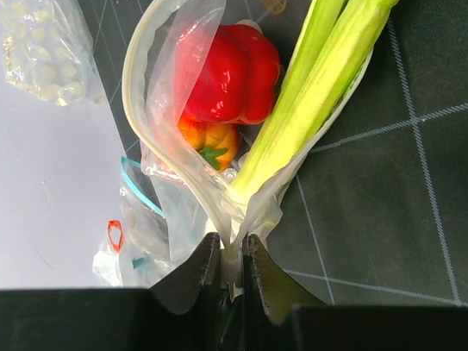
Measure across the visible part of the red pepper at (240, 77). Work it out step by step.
True span ≈ 6.4 cm
Opposite edges: (222, 123), (259, 33)
Span in pixels = √((259 − 222)² + (123 − 33)²) = 97 px
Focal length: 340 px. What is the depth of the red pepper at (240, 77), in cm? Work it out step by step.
Distance = focal length × true span ÷ span in pixels = 340 × 6.4 ÷ 97 = 22.4 cm
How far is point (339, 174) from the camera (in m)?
0.24
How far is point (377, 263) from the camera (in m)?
0.23
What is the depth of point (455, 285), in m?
0.19
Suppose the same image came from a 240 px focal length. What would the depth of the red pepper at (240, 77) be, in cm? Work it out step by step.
Distance = focal length × true span ÷ span in pixels = 240 × 6.4 ÷ 97 = 15.8 cm
